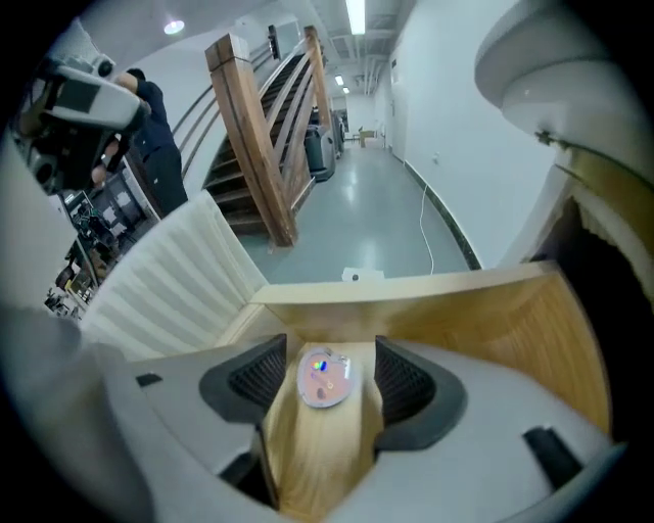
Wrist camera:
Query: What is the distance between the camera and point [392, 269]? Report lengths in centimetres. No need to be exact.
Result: 89 cm
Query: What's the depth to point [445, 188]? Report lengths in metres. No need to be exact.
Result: 1.09 m
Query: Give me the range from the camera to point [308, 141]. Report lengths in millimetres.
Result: 1645 mm
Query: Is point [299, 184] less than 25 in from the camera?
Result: no
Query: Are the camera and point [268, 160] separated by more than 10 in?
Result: yes
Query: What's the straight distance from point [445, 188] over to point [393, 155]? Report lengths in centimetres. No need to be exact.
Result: 248 cm
